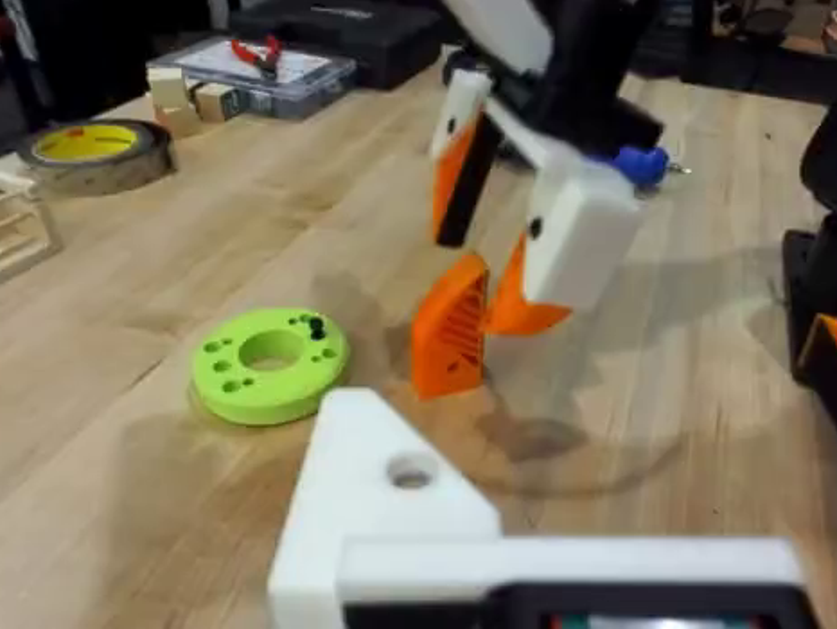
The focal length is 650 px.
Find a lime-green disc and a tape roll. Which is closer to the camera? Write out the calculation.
Lime-green disc: at (272, 358), depth: about 40.5 cm
Tape roll: at (92, 159), depth: about 54.1 cm
Depths: 40.5 < 54.1
Closer to the camera: lime-green disc
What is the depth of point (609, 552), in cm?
10.3
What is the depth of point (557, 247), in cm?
26.1
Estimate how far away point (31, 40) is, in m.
2.286
